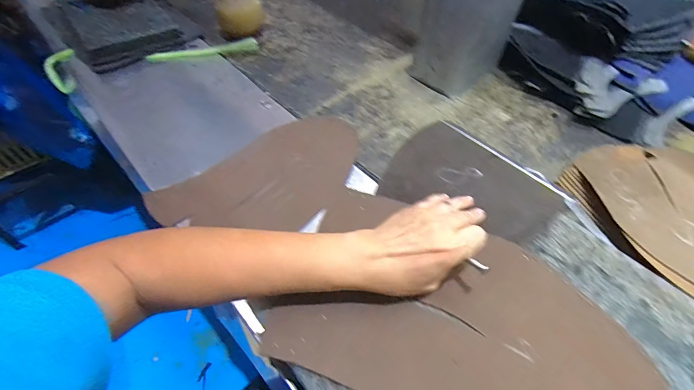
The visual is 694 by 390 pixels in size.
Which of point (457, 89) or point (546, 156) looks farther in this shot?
point (457, 89)

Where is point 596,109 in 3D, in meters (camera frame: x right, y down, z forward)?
(0.410, -0.141, 0.602)

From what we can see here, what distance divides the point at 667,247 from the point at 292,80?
0.580 metres

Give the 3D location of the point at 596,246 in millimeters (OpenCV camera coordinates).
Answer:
(243, 50, 357)

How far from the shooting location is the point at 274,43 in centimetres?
75.2

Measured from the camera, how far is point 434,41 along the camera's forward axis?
1.992 ft

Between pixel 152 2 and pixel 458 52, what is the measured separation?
64.3 cm

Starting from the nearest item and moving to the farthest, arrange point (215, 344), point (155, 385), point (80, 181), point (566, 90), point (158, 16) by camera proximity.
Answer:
point (566, 90) < point (158, 16) < point (155, 385) < point (215, 344) < point (80, 181)

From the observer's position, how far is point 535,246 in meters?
0.359

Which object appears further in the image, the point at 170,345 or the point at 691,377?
the point at 170,345

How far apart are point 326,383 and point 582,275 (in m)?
0.252

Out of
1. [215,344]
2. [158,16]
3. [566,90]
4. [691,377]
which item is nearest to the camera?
[691,377]

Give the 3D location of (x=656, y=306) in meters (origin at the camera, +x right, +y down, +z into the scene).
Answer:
(0.268, 0.097, 0.317)

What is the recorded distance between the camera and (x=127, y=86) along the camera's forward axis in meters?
0.807

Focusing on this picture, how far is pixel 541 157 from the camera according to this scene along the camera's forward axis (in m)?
0.567

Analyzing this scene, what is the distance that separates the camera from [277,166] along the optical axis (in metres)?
0.524

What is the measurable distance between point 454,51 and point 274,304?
49.5 centimetres

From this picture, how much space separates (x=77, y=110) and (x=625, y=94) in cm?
161.1

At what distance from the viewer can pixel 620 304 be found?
0.322 metres

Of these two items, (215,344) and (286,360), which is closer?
(286,360)

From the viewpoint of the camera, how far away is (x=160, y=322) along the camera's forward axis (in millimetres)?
1094

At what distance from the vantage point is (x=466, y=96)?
2.158 ft

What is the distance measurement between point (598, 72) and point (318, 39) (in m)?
0.547
